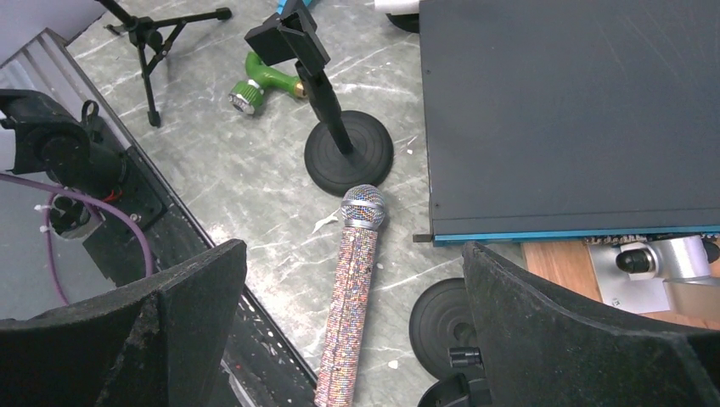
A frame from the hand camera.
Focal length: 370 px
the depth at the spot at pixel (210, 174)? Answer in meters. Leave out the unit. 0.485
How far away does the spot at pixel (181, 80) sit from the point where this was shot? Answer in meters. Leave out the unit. 0.528
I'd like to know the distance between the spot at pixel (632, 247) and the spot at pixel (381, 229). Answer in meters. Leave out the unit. 0.251
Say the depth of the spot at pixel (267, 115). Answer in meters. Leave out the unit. 0.493
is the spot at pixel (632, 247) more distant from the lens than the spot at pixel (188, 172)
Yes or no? No
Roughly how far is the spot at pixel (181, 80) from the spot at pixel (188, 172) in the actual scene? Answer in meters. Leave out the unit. 0.144
